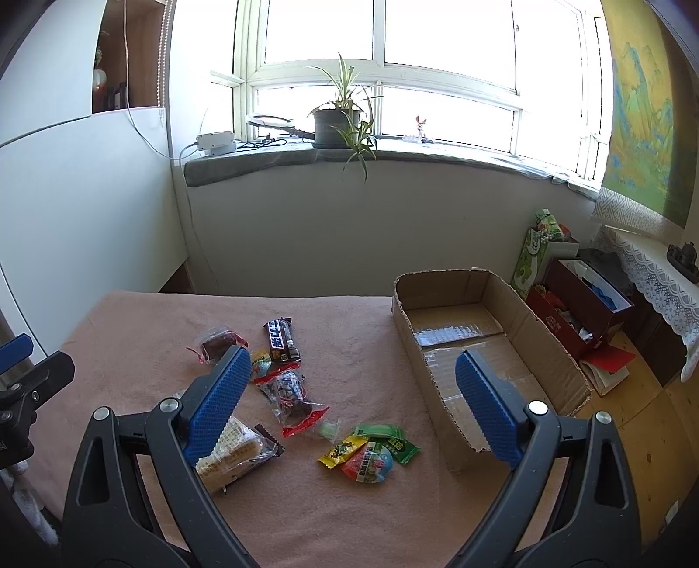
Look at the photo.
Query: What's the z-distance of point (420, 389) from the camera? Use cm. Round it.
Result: 27 centimeters
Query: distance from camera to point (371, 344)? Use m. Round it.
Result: 0.34 meters
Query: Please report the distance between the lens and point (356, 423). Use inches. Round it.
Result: 10 inches
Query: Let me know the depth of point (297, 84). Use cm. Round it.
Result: 114 centimeters
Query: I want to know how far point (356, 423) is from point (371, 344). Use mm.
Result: 114 millimeters
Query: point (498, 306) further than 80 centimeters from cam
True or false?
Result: false
